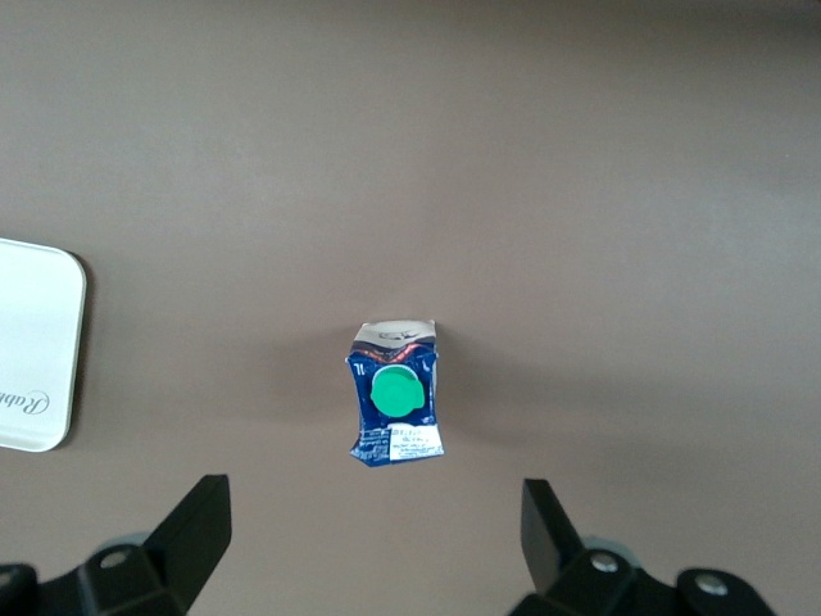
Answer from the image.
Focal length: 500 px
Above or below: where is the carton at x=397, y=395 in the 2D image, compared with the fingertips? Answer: Above.
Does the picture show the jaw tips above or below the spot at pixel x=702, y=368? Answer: Below.
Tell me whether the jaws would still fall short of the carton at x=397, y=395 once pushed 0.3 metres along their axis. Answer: No.
